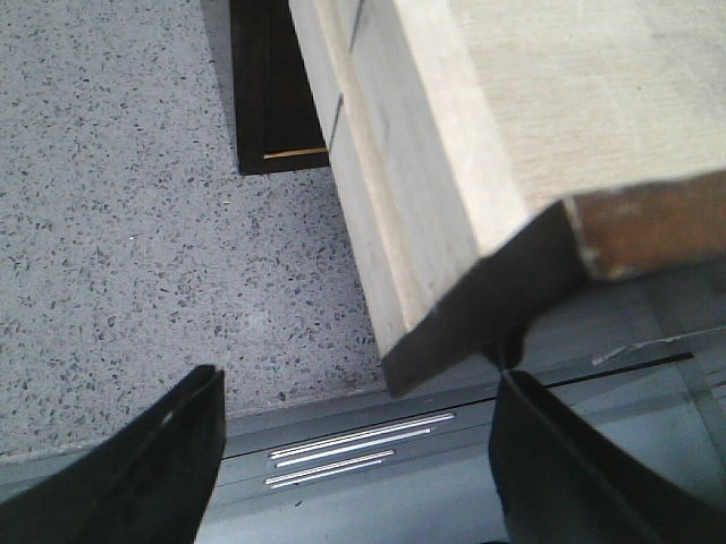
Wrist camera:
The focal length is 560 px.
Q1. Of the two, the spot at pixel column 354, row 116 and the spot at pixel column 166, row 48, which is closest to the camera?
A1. the spot at pixel column 354, row 116

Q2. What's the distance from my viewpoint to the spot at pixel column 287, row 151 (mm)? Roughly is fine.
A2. 265 mm

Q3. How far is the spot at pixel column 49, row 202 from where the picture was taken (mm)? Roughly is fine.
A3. 247 mm

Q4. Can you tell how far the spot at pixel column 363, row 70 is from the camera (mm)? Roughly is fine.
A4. 112 mm

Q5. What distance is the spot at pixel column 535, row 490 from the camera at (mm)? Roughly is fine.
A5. 94 mm

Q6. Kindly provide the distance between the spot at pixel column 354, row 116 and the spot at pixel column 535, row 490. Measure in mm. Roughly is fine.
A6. 81 mm

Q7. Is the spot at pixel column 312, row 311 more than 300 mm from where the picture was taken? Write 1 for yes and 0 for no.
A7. 0

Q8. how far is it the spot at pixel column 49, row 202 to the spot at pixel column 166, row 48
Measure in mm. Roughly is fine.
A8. 105 mm

